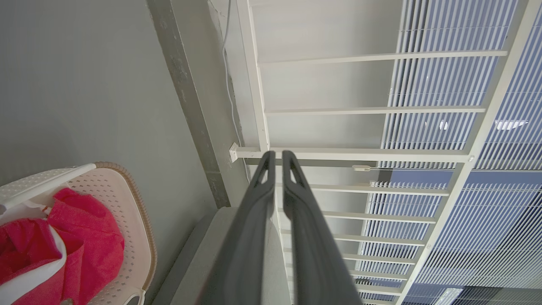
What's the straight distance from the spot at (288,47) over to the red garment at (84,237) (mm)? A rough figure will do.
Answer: Approximately 898 millimeters.
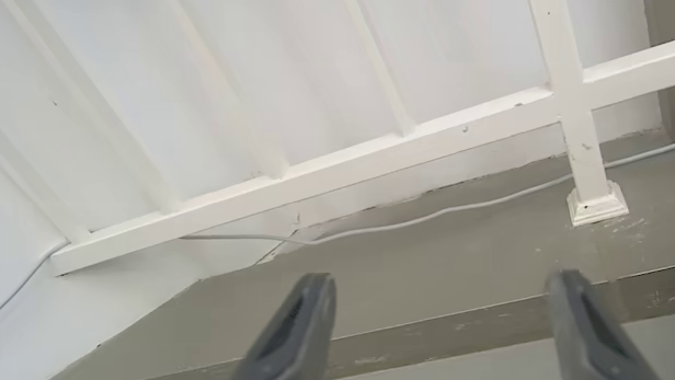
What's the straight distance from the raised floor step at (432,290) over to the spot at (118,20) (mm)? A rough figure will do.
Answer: Approximately 657 millimeters.
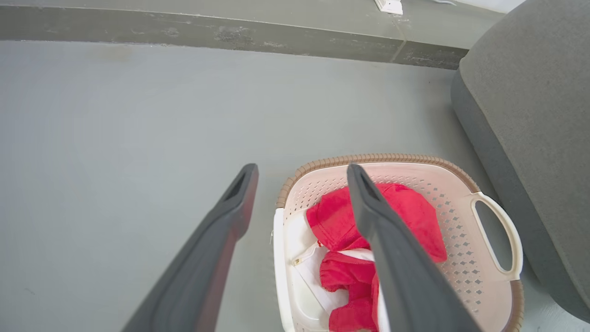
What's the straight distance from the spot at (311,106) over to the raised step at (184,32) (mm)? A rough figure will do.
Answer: Approximately 309 millimeters.
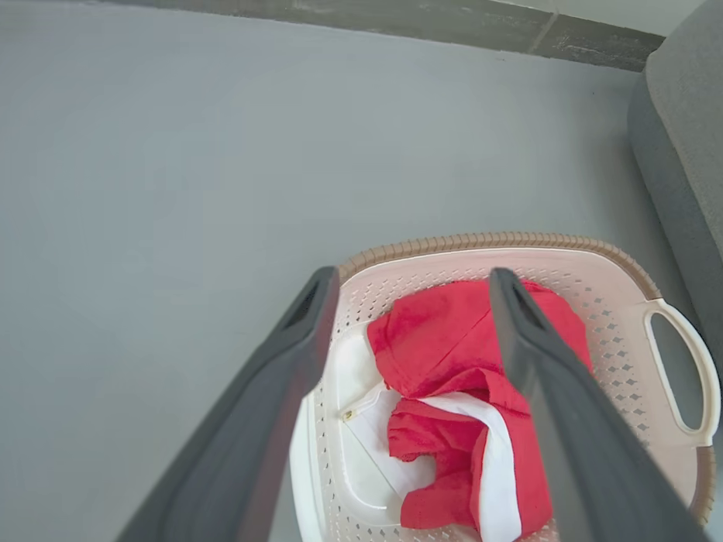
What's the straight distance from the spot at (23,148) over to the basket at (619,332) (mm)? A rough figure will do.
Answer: Approximately 546 millimeters.
